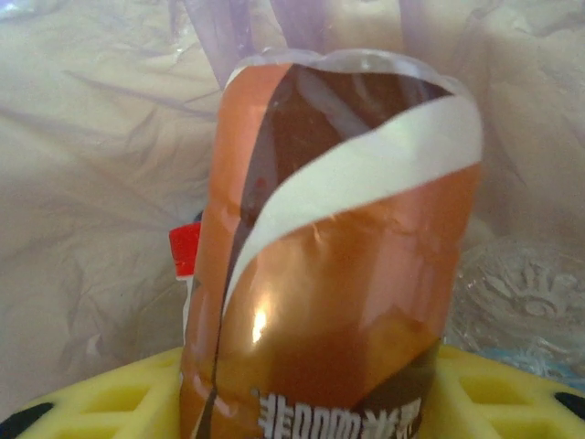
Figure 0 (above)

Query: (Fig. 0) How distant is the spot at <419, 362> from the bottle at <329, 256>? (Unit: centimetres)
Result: 2.6cm
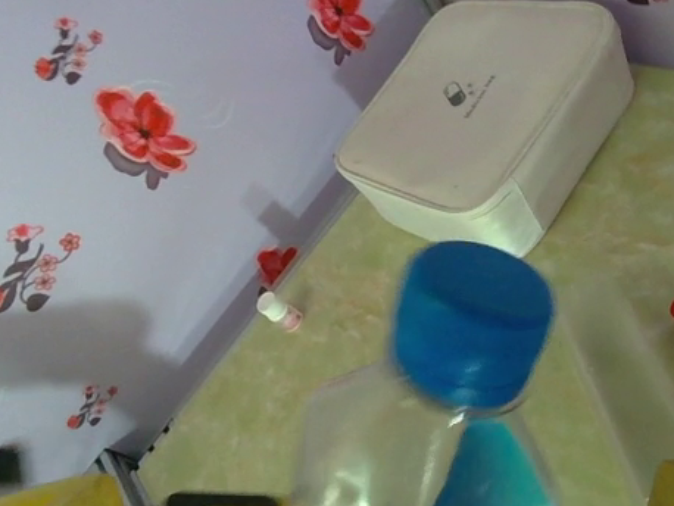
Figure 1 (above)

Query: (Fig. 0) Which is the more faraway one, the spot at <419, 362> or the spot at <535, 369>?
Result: the spot at <535, 369>
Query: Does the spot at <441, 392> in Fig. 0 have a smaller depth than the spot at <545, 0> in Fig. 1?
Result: yes
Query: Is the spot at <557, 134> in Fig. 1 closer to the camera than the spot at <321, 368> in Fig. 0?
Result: no
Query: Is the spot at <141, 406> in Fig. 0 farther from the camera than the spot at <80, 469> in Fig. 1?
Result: no
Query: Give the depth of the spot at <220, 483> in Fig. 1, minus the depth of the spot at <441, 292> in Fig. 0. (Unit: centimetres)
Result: 55.2cm
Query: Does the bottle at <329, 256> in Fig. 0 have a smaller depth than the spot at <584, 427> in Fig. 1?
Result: yes
